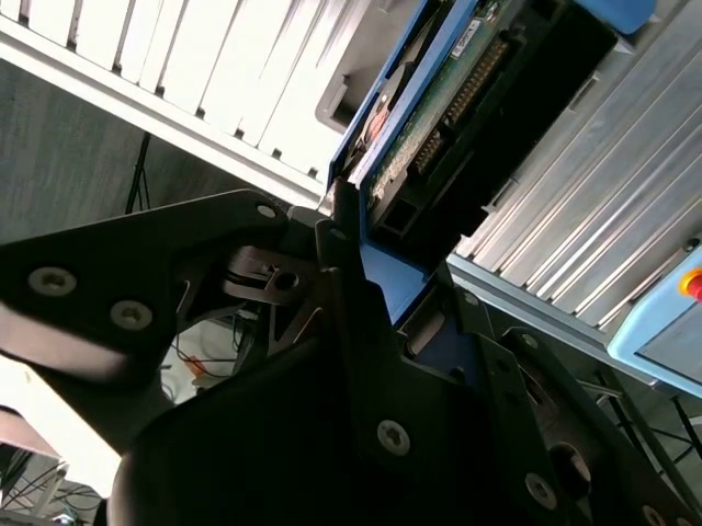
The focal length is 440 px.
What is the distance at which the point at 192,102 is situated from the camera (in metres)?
0.399

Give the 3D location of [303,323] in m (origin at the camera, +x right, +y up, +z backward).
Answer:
(-0.011, -0.014, -0.100)

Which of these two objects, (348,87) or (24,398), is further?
(348,87)

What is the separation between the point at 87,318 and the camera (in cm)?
6.5

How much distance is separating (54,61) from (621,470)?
0.490 m

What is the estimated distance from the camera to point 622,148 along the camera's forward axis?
41.8 centimetres

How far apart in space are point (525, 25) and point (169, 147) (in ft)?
4.110

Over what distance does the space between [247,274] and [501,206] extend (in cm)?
39.1

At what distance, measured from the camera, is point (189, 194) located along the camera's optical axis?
4.178ft

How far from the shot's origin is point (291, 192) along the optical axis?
445 mm

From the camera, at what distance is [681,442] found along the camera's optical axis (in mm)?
1680

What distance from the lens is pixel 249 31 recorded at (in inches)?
14.48

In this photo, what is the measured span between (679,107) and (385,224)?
0.422 metres

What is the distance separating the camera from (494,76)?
4.13 inches

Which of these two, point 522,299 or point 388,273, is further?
point 522,299

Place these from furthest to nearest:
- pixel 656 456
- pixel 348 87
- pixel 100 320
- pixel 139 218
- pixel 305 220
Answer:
pixel 656 456 > pixel 348 87 > pixel 305 220 > pixel 139 218 > pixel 100 320

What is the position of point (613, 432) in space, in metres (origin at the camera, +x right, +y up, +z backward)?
(0.060, -0.039, -0.098)
